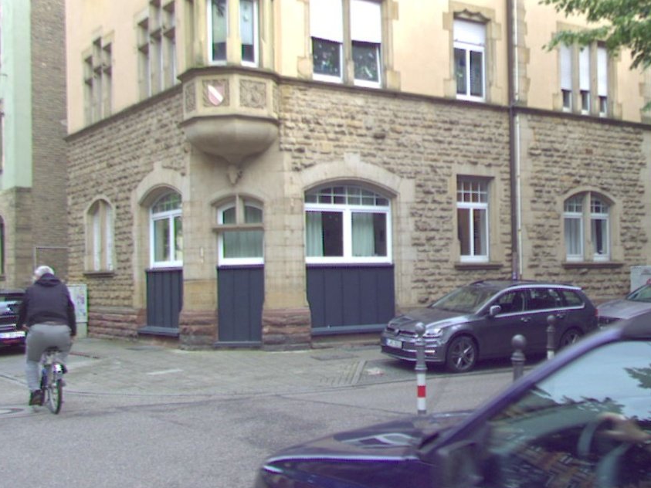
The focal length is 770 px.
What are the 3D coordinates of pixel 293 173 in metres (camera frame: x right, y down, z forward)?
(-0.60, -1.39, 15.81)

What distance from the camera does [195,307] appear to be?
52.9 ft

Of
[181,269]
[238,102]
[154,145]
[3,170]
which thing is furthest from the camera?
[3,170]

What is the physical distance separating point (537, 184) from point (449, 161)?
2.54 metres

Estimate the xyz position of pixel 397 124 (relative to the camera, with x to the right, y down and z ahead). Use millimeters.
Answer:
(1608, -2545, 16949)

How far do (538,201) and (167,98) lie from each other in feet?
29.1

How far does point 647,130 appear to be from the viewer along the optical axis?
20.2m

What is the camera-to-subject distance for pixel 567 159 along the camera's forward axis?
18.9 m

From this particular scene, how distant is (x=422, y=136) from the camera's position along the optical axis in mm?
17210

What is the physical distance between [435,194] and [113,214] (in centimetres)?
798

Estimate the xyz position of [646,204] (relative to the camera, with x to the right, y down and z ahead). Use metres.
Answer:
(8.79, -1.07, 20.19)

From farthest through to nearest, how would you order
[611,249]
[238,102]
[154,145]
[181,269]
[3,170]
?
1. [3,170]
2. [611,249]
3. [154,145]
4. [181,269]
5. [238,102]

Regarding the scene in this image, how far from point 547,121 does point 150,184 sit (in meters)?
9.56

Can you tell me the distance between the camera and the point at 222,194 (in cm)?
1604

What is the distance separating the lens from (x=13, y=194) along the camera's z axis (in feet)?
89.9

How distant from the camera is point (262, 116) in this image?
15.2 m

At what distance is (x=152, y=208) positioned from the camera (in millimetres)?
18636

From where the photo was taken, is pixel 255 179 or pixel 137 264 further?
pixel 137 264

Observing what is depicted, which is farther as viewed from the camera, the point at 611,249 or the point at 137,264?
the point at 611,249

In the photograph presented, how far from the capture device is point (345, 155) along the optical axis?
643 inches

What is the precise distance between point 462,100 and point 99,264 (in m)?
10.1

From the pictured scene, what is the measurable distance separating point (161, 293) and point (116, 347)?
1545 millimetres

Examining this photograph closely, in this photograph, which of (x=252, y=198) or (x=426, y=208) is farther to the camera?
(x=426, y=208)
